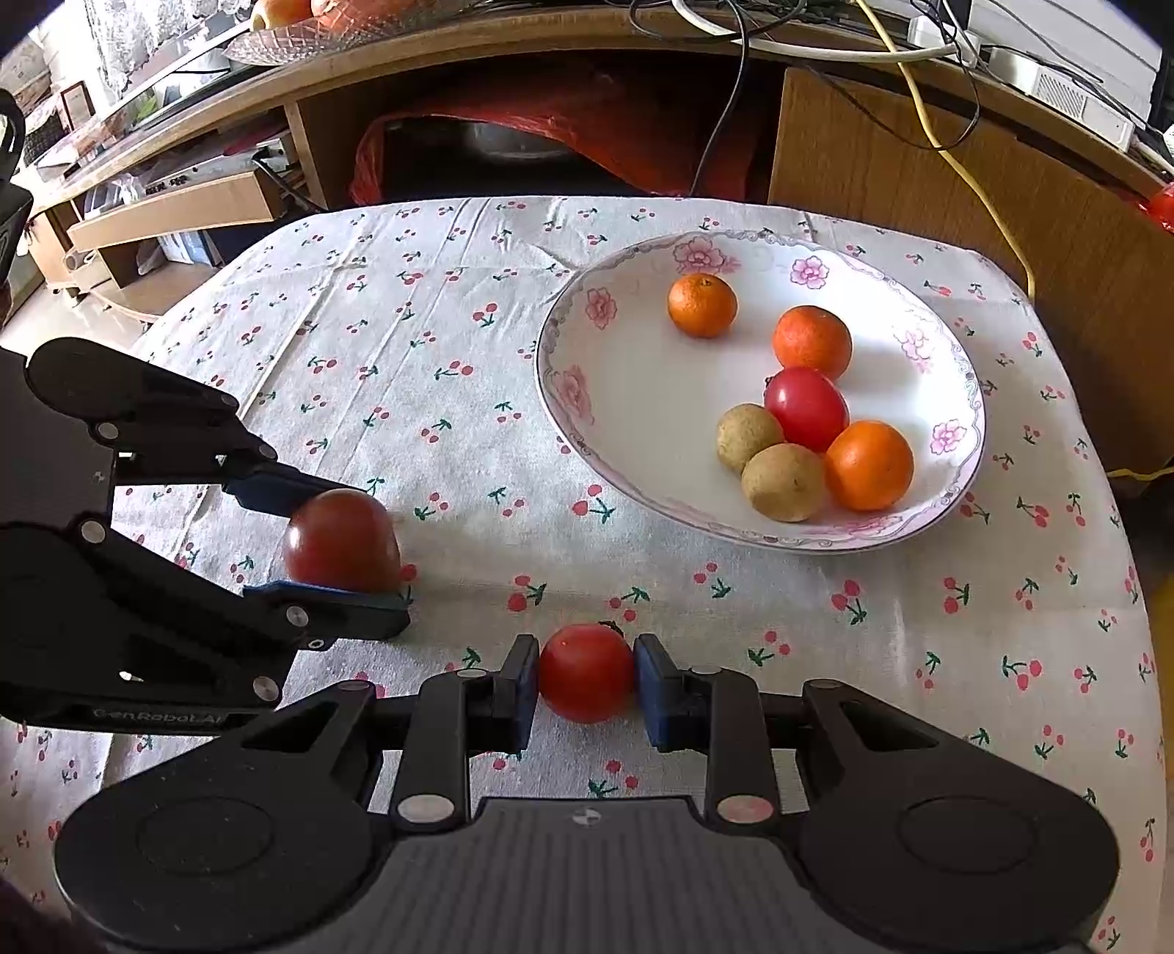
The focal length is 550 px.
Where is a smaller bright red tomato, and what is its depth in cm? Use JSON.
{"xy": [585, 664], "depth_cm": 13.6}
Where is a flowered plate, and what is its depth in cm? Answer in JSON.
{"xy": [637, 395], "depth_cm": 22.0}
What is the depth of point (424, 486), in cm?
21.2
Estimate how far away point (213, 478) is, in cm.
15.1
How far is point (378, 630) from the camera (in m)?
0.17
